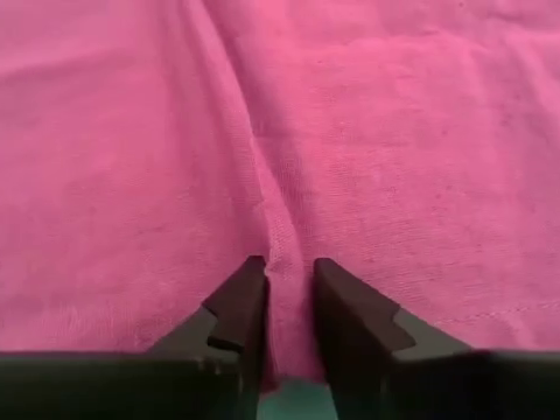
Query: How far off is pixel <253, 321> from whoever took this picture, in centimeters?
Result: About 7.0 cm
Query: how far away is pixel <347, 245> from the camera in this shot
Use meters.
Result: About 0.116 m
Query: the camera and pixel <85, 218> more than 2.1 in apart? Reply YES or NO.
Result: YES
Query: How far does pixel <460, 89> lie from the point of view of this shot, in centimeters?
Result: About 13.8 cm
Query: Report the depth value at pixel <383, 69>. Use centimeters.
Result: About 13.8 cm
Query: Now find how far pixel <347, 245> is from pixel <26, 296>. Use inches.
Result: About 3.9 in
